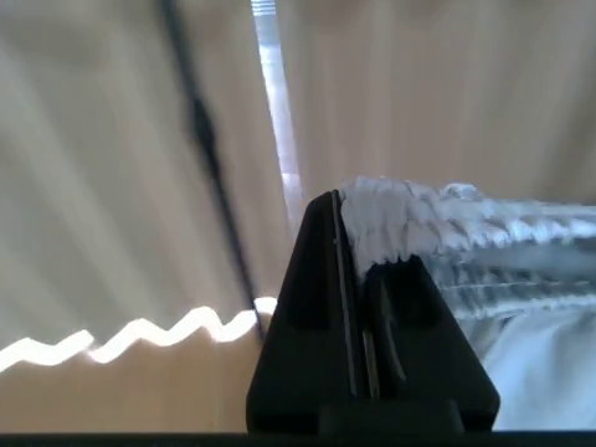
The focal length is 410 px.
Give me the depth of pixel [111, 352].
1182 millimetres
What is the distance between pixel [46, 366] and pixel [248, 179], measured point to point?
846 millimetres
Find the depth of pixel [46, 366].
1180 millimetres
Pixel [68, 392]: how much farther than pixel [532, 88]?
330 millimetres
